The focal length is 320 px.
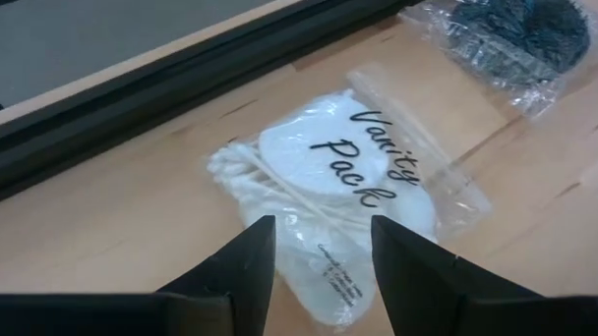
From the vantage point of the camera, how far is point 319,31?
0.574ft

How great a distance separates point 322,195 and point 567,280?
12.4 centimetres

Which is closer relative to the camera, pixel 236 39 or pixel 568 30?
pixel 236 39

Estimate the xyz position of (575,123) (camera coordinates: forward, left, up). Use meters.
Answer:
(0.182, -0.159, 0.026)

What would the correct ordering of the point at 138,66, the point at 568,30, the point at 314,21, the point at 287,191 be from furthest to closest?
1. the point at 568,30
2. the point at 314,21
3. the point at 138,66
4. the point at 287,191

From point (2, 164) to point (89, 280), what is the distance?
0.06 metres

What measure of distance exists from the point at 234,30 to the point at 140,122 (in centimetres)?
6.5

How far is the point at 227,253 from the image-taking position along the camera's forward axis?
7.4 cm

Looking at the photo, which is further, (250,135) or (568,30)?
(568,30)

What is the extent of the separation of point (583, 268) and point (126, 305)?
0.19 metres

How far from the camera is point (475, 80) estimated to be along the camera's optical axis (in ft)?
0.61

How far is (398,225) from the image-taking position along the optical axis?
96mm

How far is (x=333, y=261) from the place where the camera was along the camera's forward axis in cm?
11.6

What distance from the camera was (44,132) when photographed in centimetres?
13.4

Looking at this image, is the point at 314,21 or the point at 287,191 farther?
the point at 314,21

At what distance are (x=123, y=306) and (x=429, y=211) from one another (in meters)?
0.12

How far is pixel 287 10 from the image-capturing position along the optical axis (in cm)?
17.1

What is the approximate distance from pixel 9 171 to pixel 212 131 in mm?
85

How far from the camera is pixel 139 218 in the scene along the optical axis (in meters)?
0.14

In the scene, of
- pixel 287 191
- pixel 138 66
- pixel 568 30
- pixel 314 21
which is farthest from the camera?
pixel 568 30

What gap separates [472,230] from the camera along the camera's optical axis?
15.1cm

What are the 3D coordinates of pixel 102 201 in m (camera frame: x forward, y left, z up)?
(0.140, 0.087, -0.015)

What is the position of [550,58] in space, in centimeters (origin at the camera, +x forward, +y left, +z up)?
(18.9, -15.0, 6.5)
